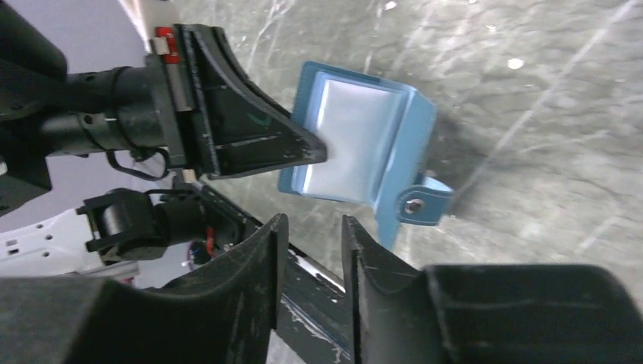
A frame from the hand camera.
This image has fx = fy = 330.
Prompt: What is the distance between the camera and the point at [487, 177]? Tell me briefly.
Response: It's 0.232 metres away.

Prompt: Need to know the nearer one: the point at [321, 193] or the point at [259, 296]. Tell me briefly.
Response: Should be the point at [259, 296].

Prompt: I want to know how far the point at [521, 247] is from the camera. Tell me briefly.
Response: It's about 0.223 metres away.

Prompt: From this vantage point, how far off is the point at [213, 90]? Tell me briefly.
Response: 0.212 metres.

